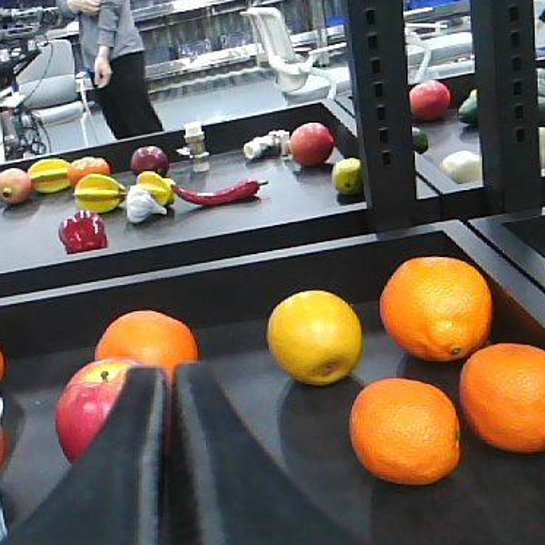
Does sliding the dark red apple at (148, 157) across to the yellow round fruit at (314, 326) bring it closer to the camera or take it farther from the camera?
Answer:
closer
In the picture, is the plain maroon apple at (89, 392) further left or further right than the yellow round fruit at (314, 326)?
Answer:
left
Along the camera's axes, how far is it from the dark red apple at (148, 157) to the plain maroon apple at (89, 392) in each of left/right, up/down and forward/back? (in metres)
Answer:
left: 0.027; down: 0.295; back: 0.869
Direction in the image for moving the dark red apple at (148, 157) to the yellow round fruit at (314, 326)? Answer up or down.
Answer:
down
